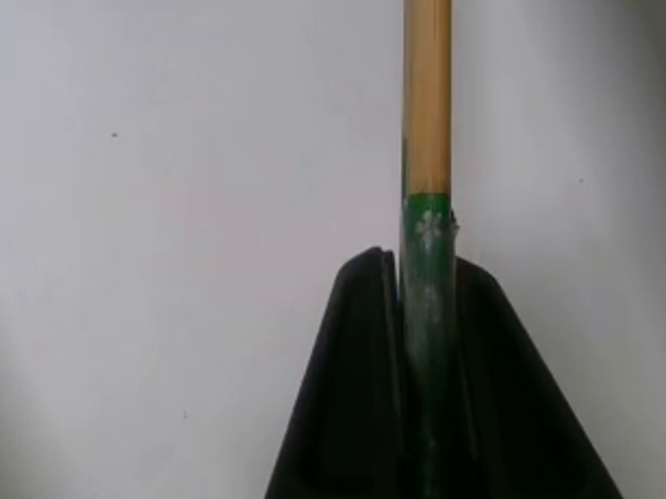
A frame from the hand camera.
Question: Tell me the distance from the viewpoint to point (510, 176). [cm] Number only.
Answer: 22.4

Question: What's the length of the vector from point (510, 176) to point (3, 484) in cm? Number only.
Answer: 18.0

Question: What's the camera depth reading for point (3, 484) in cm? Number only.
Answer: 21.1

